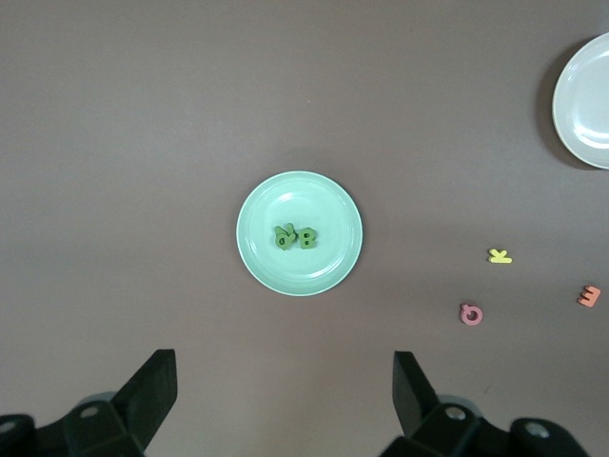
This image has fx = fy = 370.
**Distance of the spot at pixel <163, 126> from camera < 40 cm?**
No.

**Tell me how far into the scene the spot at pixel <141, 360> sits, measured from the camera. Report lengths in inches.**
About 26 in.

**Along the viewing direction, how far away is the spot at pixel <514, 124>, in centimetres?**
About 57 cm.

